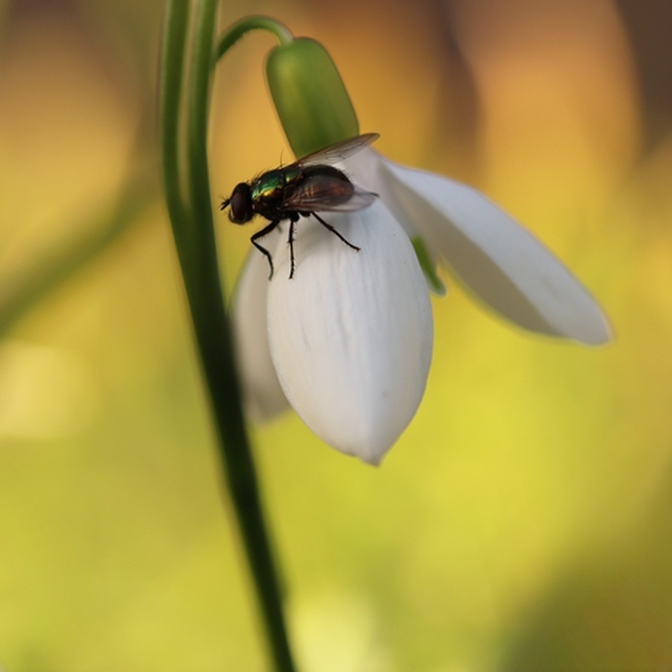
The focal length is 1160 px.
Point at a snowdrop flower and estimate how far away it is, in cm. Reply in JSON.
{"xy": [383, 285], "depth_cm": 6.2}
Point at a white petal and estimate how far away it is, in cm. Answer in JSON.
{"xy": [351, 330], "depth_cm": 6.1}
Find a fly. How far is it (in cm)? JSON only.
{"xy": [301, 193], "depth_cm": 6.6}
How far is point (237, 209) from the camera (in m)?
0.068
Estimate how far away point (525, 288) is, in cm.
6.9
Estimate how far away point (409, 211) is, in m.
0.072
